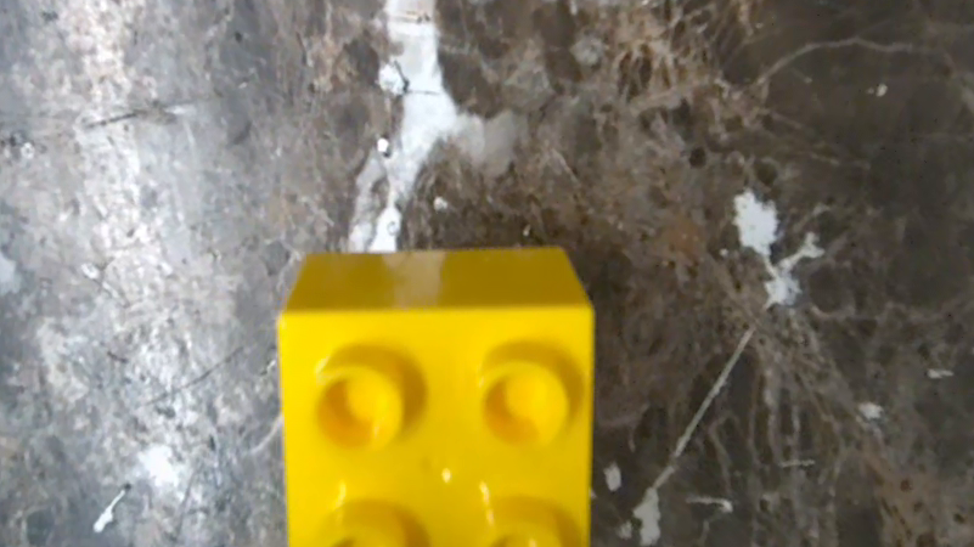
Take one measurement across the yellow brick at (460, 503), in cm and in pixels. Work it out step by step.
True span ≈ 3.1 cm
Edge pixels: (287, 509), (587, 500)
Apparent span = √((587 − 287)² + (509 − 500)²) = 300 px
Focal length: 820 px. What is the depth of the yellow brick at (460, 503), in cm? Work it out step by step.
Distance = focal length × true span / apparent span = 820 × 3.1 / 300 = 8.5 cm
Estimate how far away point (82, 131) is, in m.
0.143
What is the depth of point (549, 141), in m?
0.143
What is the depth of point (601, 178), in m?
0.144
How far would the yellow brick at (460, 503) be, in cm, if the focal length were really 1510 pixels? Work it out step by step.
Distance = focal length × true span / apparent span = 1510 × 3.1 / 300 = 15.6 cm
